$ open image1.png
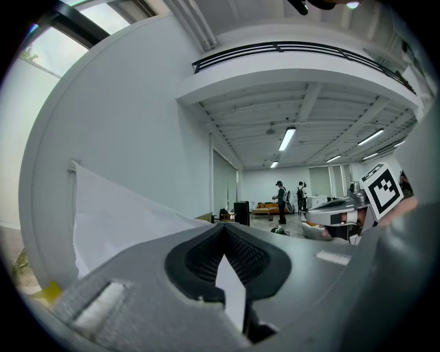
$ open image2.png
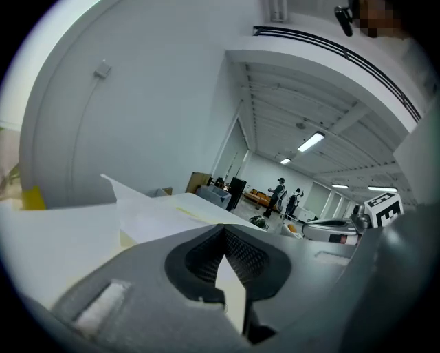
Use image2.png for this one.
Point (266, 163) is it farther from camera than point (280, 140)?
Yes
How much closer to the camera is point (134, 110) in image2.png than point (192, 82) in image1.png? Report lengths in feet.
2.0 feet
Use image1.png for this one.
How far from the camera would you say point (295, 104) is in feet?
4.8 feet
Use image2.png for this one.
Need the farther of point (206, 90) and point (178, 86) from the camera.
Point (206, 90)
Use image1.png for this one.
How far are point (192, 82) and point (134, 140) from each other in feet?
3.7 feet
